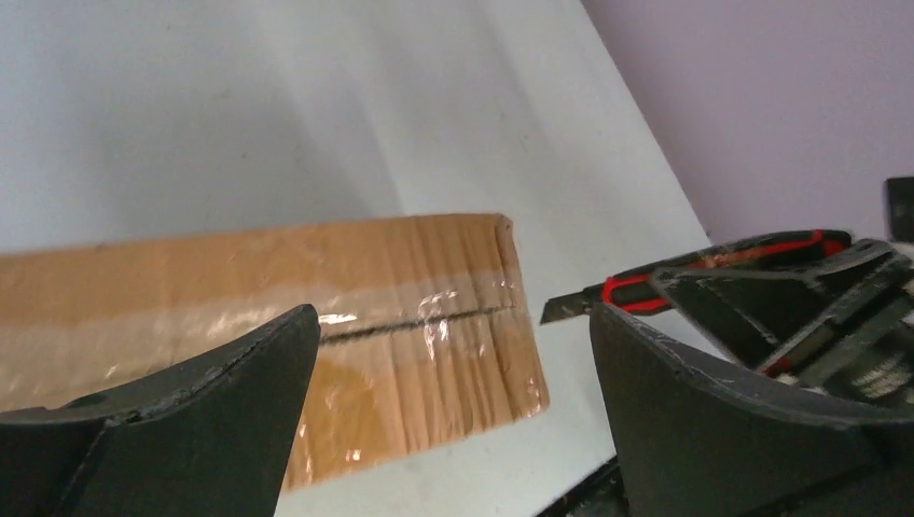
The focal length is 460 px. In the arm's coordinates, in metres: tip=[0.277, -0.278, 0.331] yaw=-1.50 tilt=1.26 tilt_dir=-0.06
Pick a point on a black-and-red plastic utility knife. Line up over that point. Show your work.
Black-and-red plastic utility knife: at (785, 248)
Going straight down, the gripper lands at: (376, 363)
Offset right in the picture ≈ 0.233 m
Offset up in the picture ≈ 0.069 m
Picture right, in the arm's axes = (cos(yaw), sin(yaw)) = (cos(-1.50), sin(-1.50)) = (0.071, -0.997)
Picture up, in the arm's axes = (-sin(yaw), cos(yaw)) = (0.997, 0.071)
Move = offset right * picture right + offset up * picture up = 0.233 * (0.071, -0.997) + 0.069 * (0.997, 0.071) = (0.085, -0.227) m
New position = tip + move = (0.277, -0.278) + (0.085, -0.227) = (0.362, -0.505) m
Distance to move = sqrt(0.085^2 + (-0.227)^2) = 0.242 m
Lined up already (within 0.02 m)? 0.242 >= 0.02, so no
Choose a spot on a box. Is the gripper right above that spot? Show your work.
Box: at (115, 309)
Going straight down, the gripper lands at: (376, 363)
Offset right in the picture ≈ -0.126 m
Offset up in the picture ≈ 0.018 m
Picture right, in the arm's axes = (cos(yaw), sin(yaw)) = (cos(-1.50), sin(-1.50)) = (0.071, -0.997)
Picture up, in the arm's axes = (-sin(yaw), cos(yaw)) = (0.997, 0.071)
Move = offset right * picture right + offset up * picture up = -0.126 * (0.071, -0.997) + 0.018 * (0.997, 0.071) = (0.009, 0.127) m
New position = tip + move = (0.277, -0.278) + (0.009, 0.127) = (0.286, -0.151) m
Distance to move = sqrt(0.009^2 + 0.127^2) = 0.127 m
Lined up (within 0.02 m)? 0.127 >= 0.02, so no
